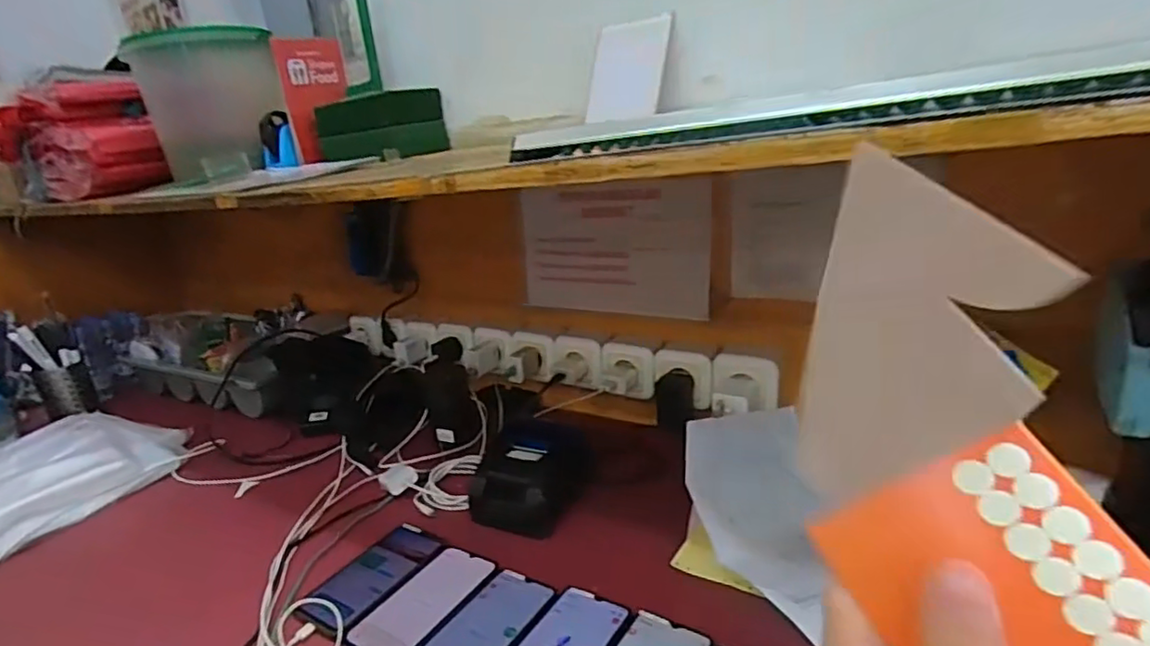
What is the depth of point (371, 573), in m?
0.688
